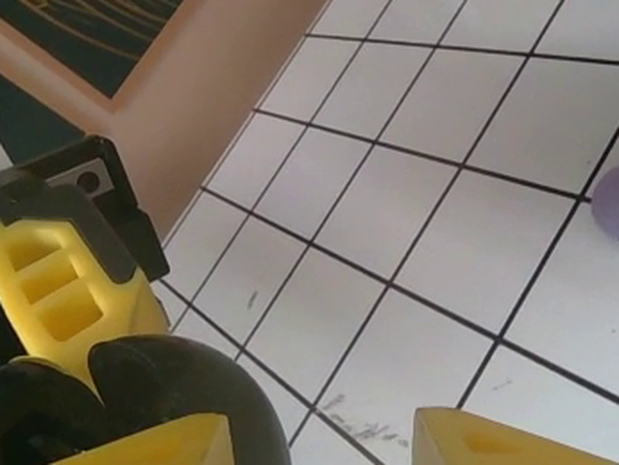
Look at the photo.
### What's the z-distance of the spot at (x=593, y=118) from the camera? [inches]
18 inches

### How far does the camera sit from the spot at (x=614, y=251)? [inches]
16 inches

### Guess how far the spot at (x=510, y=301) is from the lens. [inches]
17 inches

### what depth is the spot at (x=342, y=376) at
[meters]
0.49 meters

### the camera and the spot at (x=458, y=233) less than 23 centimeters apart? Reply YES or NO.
NO

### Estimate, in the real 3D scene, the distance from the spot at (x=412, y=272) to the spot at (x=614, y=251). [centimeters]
14 centimeters

